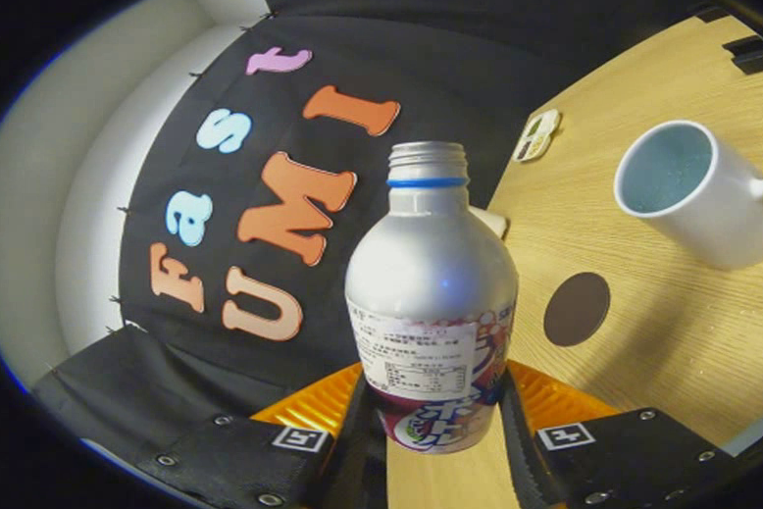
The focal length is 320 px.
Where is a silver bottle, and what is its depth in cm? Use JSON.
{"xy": [432, 288], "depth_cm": 9.0}
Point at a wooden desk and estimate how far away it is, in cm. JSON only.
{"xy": [672, 337], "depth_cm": 13.9}
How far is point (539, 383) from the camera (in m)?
0.110
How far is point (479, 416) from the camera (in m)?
0.112
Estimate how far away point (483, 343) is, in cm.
9.7
